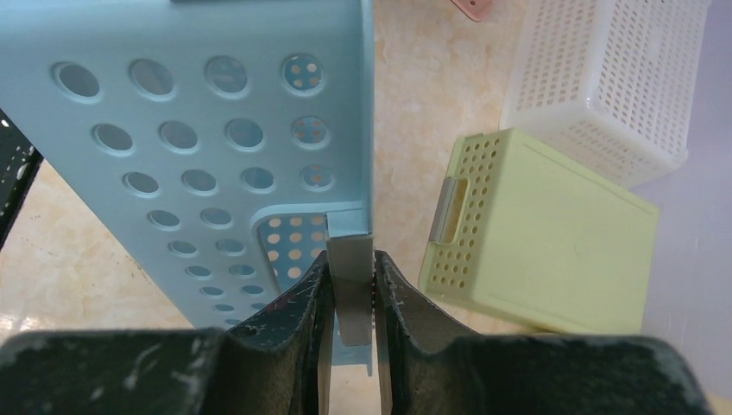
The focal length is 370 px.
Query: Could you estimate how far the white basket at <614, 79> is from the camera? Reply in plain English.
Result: Looking through the camera, the white basket at <614, 79> is about 43.7 centimeters away.
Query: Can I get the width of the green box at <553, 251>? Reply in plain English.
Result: The physical width of the green box at <553, 251> comes out to 19.5 centimeters.
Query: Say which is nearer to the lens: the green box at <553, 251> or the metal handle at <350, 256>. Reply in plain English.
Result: Looking at the green box at <553, 251> and the metal handle at <350, 256>, what sits nearer the lens is the metal handle.
